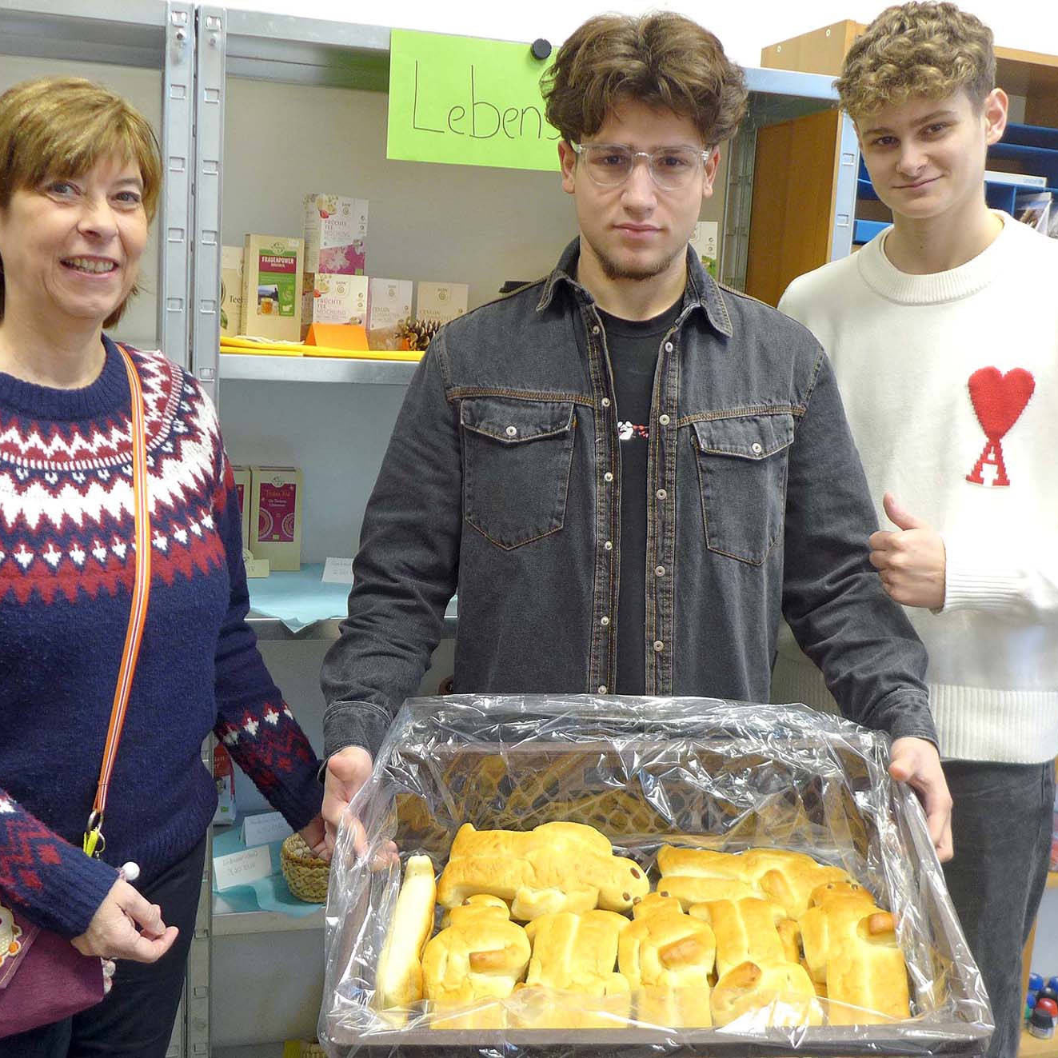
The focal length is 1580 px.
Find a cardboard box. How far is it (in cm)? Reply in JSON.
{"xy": [272, 288], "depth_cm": 213.8}
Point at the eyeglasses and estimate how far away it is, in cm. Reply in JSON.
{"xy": [627, 157], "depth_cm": 156.4}
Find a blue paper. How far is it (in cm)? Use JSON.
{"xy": [304, 596], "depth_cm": 214.1}
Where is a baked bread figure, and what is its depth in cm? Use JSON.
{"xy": [540, 871], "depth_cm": 133.5}
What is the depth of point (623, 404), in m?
1.629
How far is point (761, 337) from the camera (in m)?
1.668
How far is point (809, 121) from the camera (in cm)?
222.1
